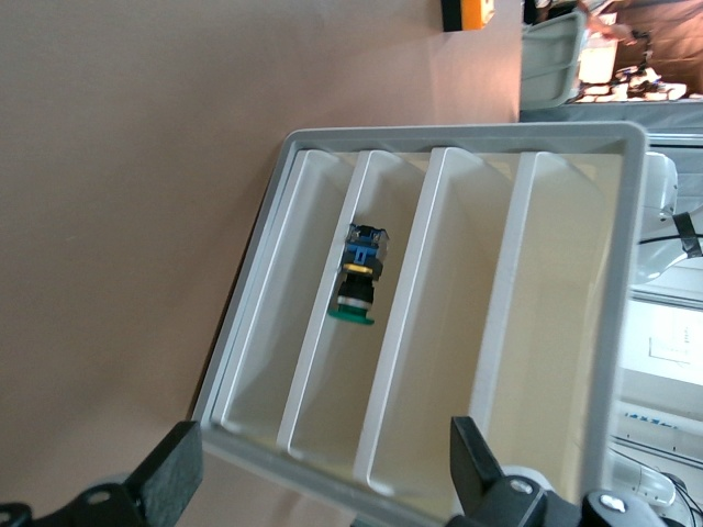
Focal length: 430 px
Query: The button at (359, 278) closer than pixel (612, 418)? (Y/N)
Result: N.
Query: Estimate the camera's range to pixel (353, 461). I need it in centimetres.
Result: About 31.0 centimetres.
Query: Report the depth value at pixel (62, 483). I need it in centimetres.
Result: About 26.0 centimetres.
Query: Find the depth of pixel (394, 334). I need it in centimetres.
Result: About 29.6 centimetres.
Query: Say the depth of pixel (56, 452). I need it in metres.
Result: About 0.255 metres.
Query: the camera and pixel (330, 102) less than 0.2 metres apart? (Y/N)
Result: N.
